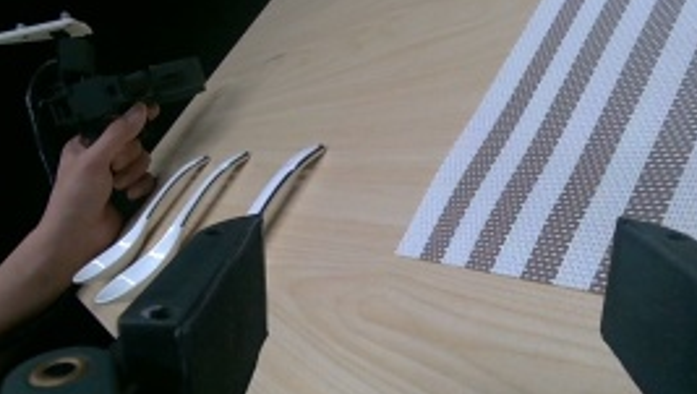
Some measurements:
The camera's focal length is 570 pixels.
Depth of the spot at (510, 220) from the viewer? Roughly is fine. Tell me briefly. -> Roughly 18 centimetres.
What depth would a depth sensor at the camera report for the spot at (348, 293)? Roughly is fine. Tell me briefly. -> Roughly 22 centimetres from the viewpoint.
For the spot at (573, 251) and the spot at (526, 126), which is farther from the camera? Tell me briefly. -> My answer is the spot at (526, 126).
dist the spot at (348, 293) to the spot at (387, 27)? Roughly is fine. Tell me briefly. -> Estimated: 21 centimetres.
